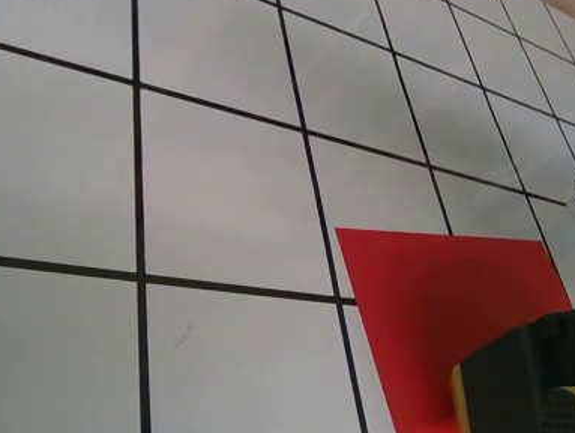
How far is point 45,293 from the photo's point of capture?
206 millimetres

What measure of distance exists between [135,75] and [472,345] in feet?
0.74

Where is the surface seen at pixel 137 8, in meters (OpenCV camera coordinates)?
(-0.079, -0.109, 0.303)

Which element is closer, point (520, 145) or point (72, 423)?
point (72, 423)

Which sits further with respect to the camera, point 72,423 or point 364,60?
point 364,60

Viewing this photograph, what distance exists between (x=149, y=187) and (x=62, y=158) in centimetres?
3.8

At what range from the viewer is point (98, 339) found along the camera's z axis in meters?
0.21

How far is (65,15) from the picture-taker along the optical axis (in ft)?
0.89

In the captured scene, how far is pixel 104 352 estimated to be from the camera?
0.21 metres

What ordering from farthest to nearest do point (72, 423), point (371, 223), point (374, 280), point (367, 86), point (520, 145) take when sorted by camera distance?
point (520, 145)
point (367, 86)
point (371, 223)
point (374, 280)
point (72, 423)

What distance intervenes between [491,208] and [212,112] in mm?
210

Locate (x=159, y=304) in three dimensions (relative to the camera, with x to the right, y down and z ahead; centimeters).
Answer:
(-5.0, 3.4, 23.1)

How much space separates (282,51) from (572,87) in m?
0.38

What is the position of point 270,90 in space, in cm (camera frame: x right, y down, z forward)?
(-1.0, -7.0, 33.2)

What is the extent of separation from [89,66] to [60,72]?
1.5 cm

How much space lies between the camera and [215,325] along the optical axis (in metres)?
0.24

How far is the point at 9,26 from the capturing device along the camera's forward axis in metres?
0.25

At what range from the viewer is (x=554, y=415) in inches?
3.70

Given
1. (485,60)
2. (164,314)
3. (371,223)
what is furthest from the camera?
(485,60)

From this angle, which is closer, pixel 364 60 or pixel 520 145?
pixel 364 60

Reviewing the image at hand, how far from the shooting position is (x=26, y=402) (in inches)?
7.34

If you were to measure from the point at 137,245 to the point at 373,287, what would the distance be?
0.12 metres

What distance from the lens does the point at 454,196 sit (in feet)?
1.27
